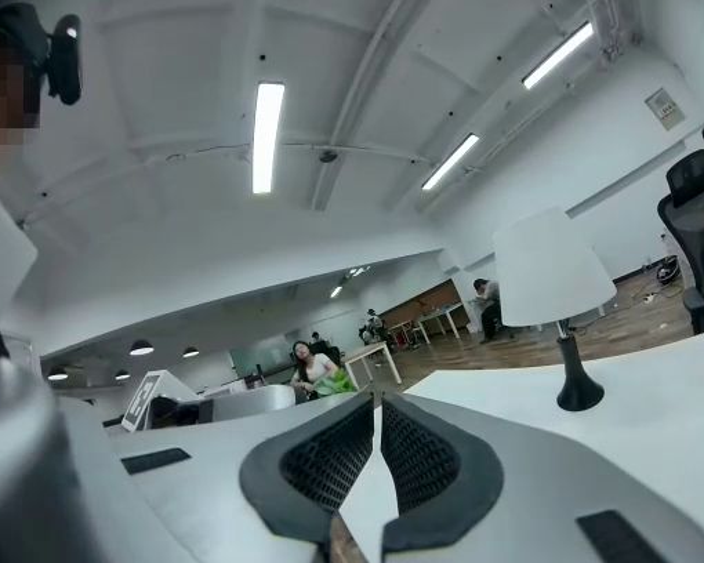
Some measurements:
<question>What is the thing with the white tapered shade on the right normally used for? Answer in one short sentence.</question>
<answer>It is normally used to light up a desk or table.</answer>
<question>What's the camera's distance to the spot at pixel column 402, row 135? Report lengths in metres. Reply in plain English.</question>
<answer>It's 2.8 m away.</answer>
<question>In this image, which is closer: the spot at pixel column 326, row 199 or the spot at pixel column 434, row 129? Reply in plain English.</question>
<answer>the spot at pixel column 434, row 129</answer>
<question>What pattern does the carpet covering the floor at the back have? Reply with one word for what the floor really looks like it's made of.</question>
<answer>Wood</answer>
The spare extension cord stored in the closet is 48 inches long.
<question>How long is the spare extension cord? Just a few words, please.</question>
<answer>48 inches</answer>
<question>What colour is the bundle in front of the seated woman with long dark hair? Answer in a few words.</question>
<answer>Bright green</answer>
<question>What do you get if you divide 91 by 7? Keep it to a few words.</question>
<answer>Thirteen</answer>
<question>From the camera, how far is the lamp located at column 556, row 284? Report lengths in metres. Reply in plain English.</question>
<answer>Somewhere near 0.2 m.</answer>
